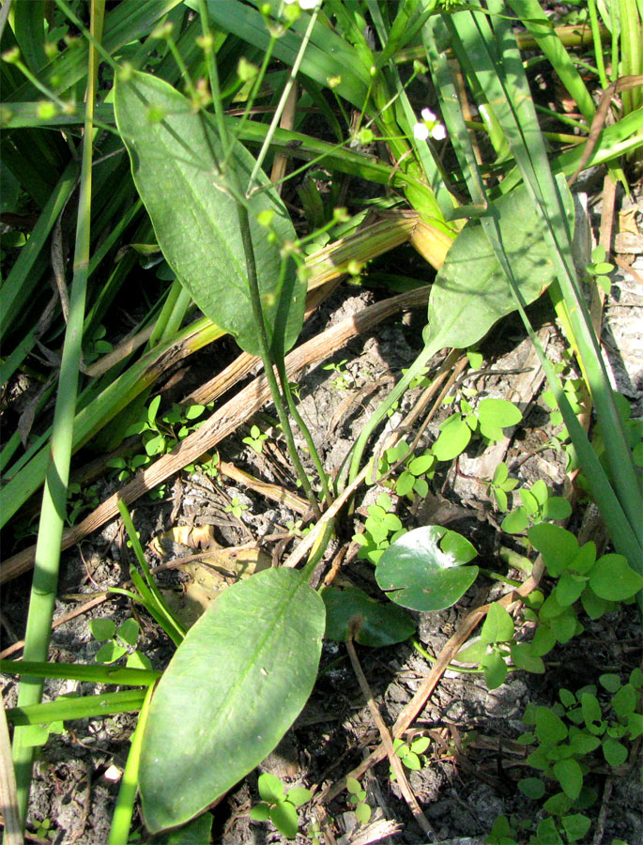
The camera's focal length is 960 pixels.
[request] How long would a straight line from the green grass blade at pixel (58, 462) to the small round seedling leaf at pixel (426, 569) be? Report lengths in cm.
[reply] ~17.6 centimetres.
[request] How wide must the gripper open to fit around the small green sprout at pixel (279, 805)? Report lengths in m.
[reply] ~0.027 metres.
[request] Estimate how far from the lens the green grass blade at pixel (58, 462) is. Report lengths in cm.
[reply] ~43.9 centimetres.
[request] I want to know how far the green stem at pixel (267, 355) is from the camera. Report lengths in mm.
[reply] ~409 millimetres.
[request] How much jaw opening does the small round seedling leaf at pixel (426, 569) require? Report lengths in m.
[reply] ~0.047 metres.
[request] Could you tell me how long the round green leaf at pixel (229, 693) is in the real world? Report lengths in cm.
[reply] ~11.7 centimetres.
